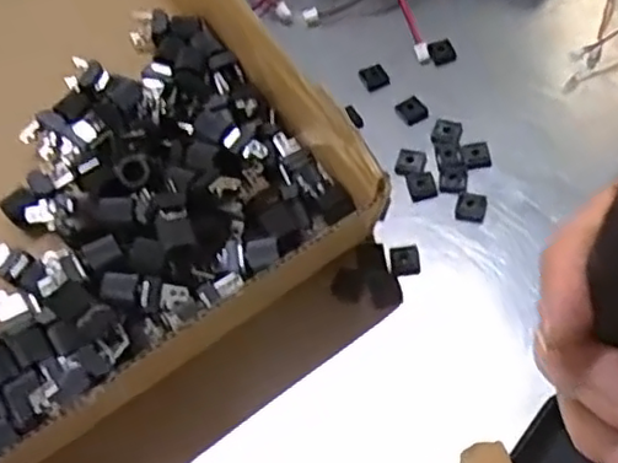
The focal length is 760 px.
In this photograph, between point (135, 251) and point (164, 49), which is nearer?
point (135, 251)

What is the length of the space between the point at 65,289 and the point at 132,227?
1.38 inches

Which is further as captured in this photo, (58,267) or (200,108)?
(200,108)

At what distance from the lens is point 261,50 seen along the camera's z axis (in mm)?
347

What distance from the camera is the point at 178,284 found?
31.6cm

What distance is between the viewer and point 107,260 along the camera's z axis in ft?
1.041

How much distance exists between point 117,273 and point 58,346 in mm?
37

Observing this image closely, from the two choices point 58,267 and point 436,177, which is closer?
point 58,267

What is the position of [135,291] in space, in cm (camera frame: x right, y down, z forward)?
(-6.8, 2.4, 31.5)

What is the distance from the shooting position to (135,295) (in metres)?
0.314

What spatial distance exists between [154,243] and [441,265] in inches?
4.85

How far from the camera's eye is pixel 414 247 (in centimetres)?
34.4

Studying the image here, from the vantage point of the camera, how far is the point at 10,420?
1.049 feet

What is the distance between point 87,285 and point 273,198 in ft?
0.268

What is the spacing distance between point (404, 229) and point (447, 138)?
5.7 centimetres

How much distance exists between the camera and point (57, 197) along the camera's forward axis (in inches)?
13.51

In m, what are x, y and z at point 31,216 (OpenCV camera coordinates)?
(-0.115, -0.006, 0.338)

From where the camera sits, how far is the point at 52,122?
1.160ft

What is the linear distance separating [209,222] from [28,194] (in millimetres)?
82

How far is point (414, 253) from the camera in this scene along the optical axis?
34.3cm

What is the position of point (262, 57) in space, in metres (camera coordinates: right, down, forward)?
(-0.020, -0.078, 0.349)
